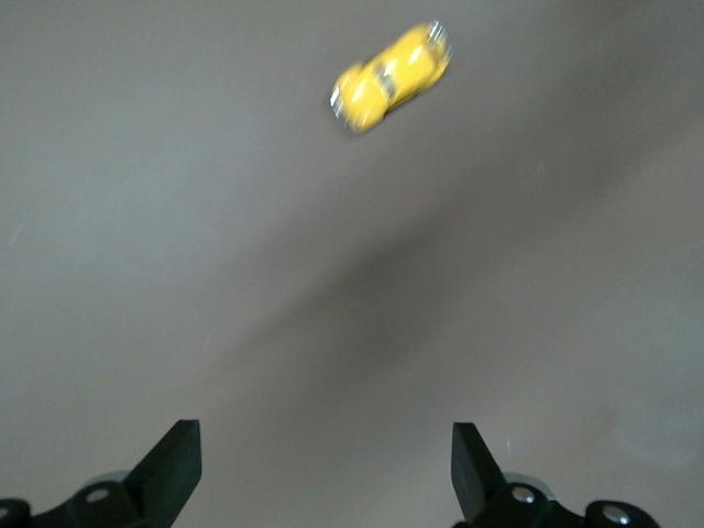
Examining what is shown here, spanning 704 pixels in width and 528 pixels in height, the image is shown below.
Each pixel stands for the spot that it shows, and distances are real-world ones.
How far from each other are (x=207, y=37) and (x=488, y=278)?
0.339m

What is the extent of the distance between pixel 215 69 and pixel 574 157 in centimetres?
35.5

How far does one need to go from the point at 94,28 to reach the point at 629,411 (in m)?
0.675

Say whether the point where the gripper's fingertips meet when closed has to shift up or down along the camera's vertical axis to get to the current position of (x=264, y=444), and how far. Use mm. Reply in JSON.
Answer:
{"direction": "down", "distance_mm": 113}

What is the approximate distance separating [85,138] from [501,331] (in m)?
0.426

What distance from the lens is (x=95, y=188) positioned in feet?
1.131

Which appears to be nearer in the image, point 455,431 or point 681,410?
point 455,431

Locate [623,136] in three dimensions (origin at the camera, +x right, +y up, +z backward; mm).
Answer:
(281, 138, -443)

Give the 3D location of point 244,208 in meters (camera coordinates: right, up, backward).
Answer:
(-0.097, 0.053, -0.373)

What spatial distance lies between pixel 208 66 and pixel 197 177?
0.090 m

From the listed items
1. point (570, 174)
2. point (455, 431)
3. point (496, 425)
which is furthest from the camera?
point (496, 425)

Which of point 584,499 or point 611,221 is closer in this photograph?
point 611,221

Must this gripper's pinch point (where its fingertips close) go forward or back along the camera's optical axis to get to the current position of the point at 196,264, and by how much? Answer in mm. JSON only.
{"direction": "forward", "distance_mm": 210}

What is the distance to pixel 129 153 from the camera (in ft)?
1.133

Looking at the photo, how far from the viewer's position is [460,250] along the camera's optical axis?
0.427 metres

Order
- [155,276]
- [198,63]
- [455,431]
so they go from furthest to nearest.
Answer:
1. [155,276]
2. [198,63]
3. [455,431]

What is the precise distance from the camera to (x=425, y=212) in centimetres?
41.1

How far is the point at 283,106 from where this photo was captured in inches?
14.33

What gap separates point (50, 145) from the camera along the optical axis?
1.090ft

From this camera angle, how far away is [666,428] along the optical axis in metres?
0.538

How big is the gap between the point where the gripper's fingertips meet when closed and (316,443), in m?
0.295

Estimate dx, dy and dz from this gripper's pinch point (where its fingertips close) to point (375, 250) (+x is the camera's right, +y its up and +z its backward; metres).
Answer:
(0.030, 0.080, -0.243)

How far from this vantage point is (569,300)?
0.469 m

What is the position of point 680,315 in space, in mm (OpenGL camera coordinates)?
(390, -56, -507)

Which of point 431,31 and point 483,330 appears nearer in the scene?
point 431,31

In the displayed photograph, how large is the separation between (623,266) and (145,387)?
512mm

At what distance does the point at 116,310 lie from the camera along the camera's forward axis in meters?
0.367
